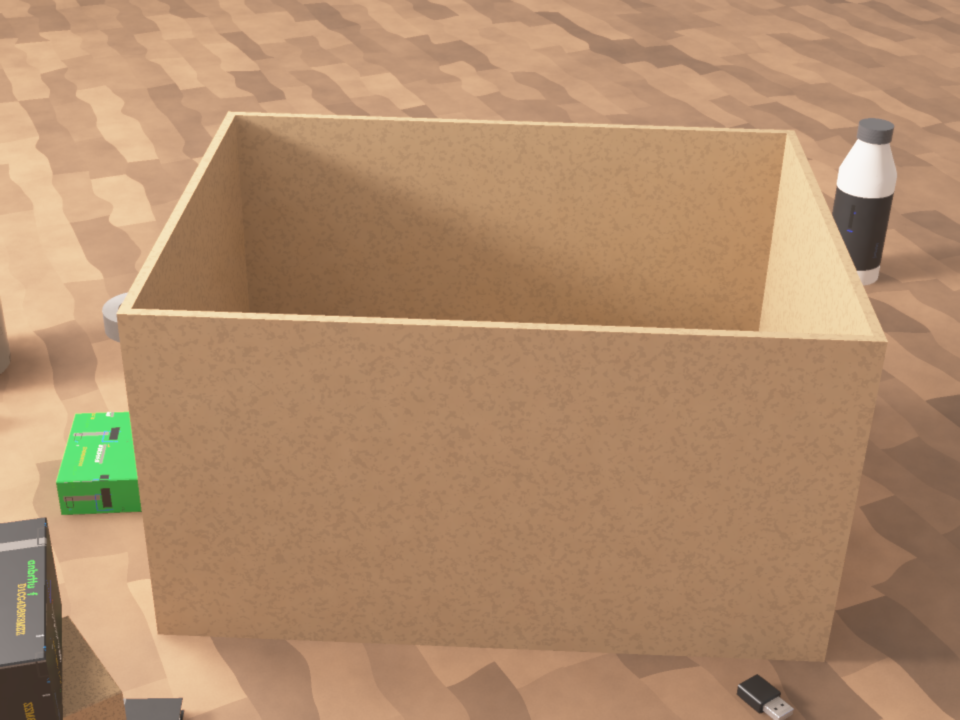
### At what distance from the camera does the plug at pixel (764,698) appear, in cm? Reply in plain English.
Estimated at 77.9 centimetres.

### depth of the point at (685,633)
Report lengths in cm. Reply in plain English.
The point at (685,633) sits about 81.2 centimetres away.

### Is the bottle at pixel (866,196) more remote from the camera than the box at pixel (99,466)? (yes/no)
Yes

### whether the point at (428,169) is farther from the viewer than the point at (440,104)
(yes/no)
No

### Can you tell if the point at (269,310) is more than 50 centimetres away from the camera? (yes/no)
Yes

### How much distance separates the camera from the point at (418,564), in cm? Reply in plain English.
The point at (418,564) sits about 79.3 centimetres away.

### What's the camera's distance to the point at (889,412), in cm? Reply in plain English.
106.0 centimetres from the camera.

